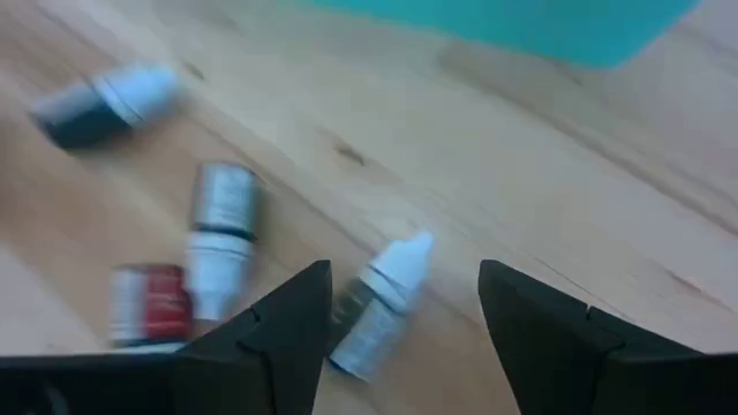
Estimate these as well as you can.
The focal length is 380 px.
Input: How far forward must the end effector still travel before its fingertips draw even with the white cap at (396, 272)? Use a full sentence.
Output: Looking down the gripper's axis, the fingertips are behind the white cap at (396, 272) by 0.005 m.
